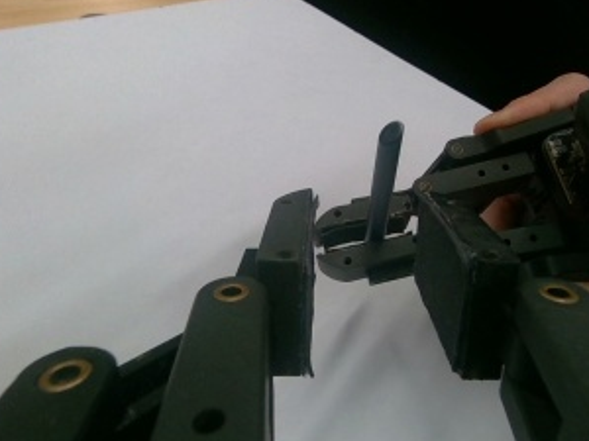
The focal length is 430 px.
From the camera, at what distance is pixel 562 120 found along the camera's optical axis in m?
0.16

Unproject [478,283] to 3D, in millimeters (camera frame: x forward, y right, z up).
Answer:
(74, 33, -11)

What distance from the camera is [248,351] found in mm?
61

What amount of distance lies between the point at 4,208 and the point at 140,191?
0.224 feet

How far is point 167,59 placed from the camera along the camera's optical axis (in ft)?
1.24

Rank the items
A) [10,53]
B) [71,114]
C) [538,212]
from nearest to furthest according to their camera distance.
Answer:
[538,212] < [71,114] < [10,53]

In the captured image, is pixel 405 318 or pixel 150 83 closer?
pixel 405 318

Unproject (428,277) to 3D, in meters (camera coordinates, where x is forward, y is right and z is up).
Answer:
(0.096, 0.031, -0.013)

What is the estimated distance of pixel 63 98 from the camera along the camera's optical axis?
307mm

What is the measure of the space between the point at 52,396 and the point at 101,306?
0.17m

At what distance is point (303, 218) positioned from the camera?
95mm

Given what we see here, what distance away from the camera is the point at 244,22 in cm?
46.3

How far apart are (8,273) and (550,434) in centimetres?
23.0

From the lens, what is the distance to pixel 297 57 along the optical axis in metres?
0.44

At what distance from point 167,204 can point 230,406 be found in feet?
0.74

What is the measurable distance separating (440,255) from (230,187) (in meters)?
0.22

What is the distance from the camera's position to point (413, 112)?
1.396 ft

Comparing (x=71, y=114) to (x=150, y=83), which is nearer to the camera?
(x=71, y=114)

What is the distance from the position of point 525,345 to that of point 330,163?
27.6cm

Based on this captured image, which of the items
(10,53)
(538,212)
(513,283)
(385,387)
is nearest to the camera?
(513,283)

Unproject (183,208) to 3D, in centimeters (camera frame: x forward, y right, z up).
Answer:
(26.7, -6.7, 0.7)

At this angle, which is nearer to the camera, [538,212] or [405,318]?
[538,212]

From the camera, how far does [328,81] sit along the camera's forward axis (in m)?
0.42
